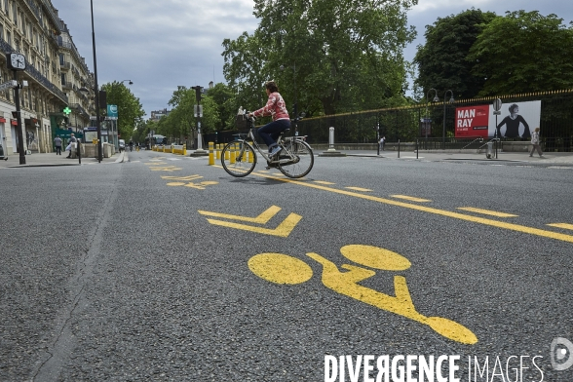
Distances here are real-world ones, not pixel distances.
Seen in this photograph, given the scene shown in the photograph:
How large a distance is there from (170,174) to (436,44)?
38.7m

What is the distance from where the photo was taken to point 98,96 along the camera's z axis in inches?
920

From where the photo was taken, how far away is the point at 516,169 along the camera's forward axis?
470 inches

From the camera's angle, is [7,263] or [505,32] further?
[505,32]

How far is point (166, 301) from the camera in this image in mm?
2240

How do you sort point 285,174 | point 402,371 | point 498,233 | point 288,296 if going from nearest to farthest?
point 402,371 < point 288,296 < point 498,233 < point 285,174

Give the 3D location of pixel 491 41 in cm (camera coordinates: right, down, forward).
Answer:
(1721, -1255, 3723)

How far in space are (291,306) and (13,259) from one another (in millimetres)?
2145

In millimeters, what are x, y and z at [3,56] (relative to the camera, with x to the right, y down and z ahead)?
(-21043, -10031, 32899)

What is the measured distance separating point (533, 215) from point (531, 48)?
127 ft

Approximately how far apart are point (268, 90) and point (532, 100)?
707 inches

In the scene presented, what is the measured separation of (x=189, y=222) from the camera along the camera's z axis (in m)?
4.36

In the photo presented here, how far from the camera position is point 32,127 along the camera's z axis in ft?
140

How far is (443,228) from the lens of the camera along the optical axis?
3934 mm

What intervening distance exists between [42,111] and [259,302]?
53450 millimetres

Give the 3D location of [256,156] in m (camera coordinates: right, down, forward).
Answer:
(-0.61, -0.71, 9.11)

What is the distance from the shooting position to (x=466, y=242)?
3.41 metres

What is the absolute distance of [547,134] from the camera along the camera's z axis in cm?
2187

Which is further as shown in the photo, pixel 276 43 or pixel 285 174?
pixel 276 43

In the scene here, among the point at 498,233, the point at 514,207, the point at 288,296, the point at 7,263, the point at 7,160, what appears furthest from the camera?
the point at 7,160

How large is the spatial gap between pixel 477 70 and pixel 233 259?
139 ft

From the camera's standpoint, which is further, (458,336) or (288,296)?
(288,296)

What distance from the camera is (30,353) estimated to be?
1.71 metres
